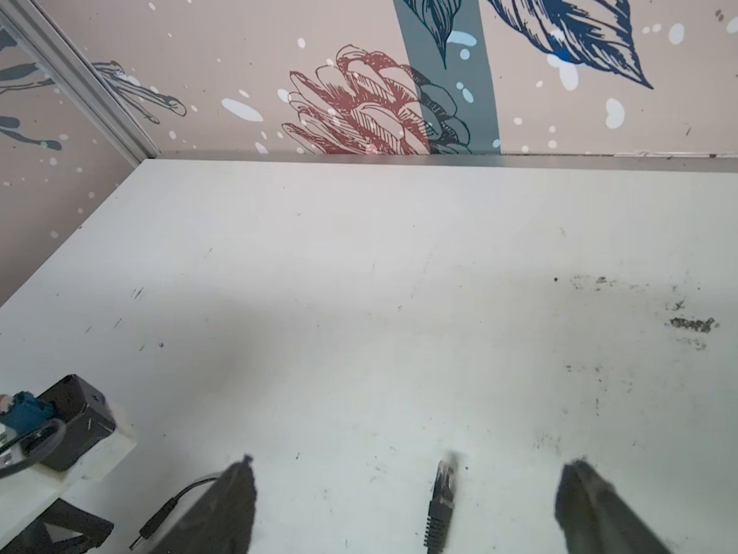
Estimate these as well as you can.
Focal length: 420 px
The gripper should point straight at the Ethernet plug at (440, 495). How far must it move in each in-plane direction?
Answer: Right: 2.0 centimeters / down: 15.1 centimeters
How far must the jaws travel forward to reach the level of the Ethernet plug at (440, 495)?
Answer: 9.7 centimeters
